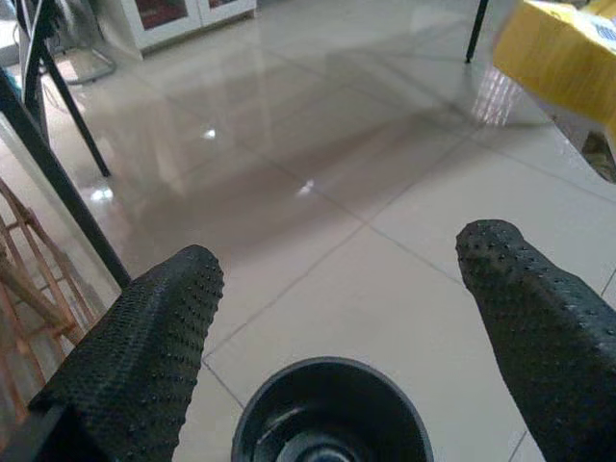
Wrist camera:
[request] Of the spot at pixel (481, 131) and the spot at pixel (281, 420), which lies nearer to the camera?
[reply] The spot at pixel (281, 420)
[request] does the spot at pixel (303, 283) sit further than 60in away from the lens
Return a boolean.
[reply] False
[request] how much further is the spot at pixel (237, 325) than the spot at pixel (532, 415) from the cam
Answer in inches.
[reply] 31.4in
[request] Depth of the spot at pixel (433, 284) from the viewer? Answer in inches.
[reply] 36.7in
